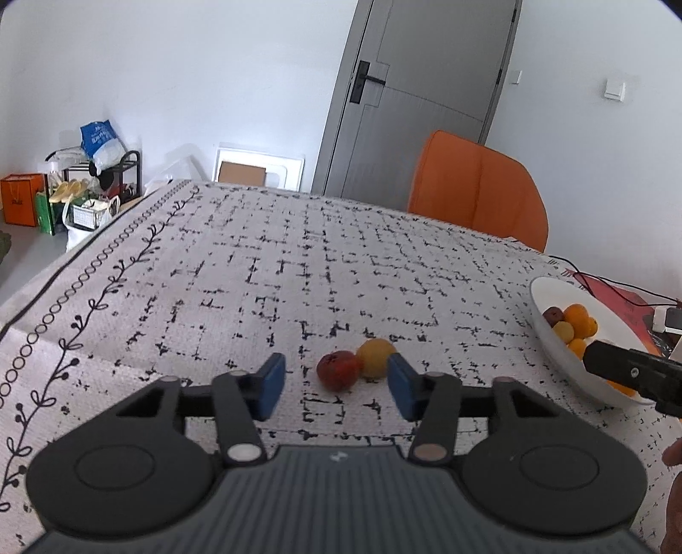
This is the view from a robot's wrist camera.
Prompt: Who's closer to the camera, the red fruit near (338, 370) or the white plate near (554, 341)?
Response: That would be the red fruit.

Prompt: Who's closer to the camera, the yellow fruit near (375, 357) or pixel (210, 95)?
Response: That would be the yellow fruit near (375, 357).

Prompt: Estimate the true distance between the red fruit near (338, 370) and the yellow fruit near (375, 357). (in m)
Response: Best guess: 0.027 meters.

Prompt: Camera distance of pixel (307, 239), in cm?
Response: Somewhere near 33.2 centimeters.

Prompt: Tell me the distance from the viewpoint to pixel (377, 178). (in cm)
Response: Maybe 163.2 centimeters.

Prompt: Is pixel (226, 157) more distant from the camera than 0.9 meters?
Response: yes

